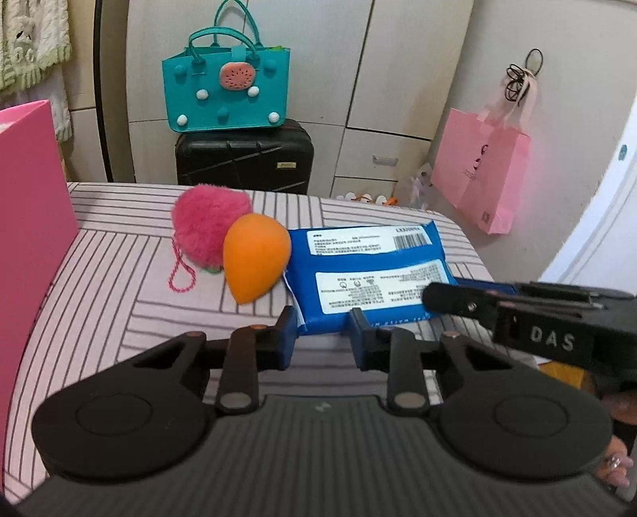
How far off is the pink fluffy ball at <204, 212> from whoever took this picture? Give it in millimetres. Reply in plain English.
In camera coordinates, the pink fluffy ball at <204, 212> has a depth of 180 millimetres.
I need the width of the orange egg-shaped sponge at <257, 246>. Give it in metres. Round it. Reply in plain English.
The orange egg-shaped sponge at <257, 246> is roughly 0.04 metres across.
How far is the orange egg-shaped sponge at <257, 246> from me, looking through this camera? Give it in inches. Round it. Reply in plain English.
Along the camera's viewing axis, the orange egg-shaped sponge at <257, 246> is 6 inches out.
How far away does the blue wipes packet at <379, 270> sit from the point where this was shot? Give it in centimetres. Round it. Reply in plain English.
The estimated depth of the blue wipes packet at <379, 270> from the camera is 19 centimetres.
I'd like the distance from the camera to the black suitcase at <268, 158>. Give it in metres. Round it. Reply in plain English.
Looking through the camera, the black suitcase at <268, 158> is about 0.70 metres away.
